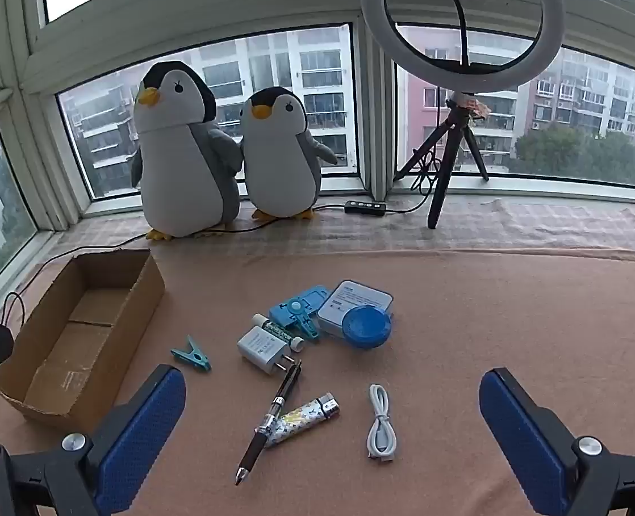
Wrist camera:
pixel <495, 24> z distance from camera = 412 mm.
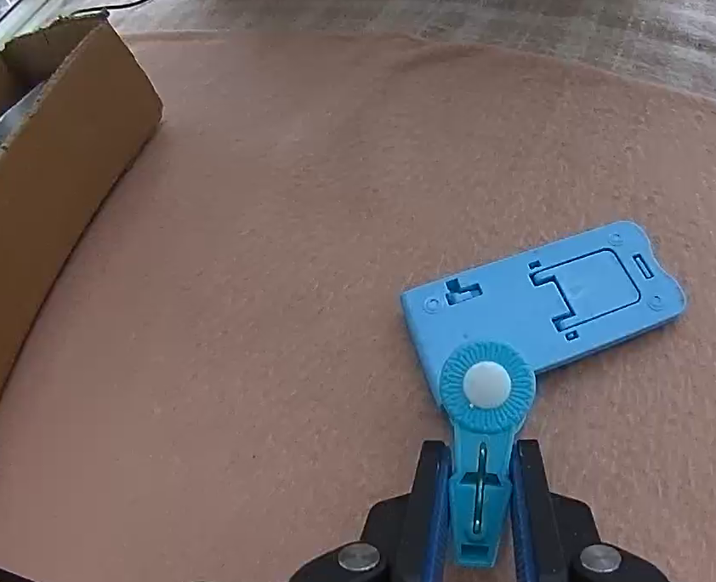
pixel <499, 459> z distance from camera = 108 mm.
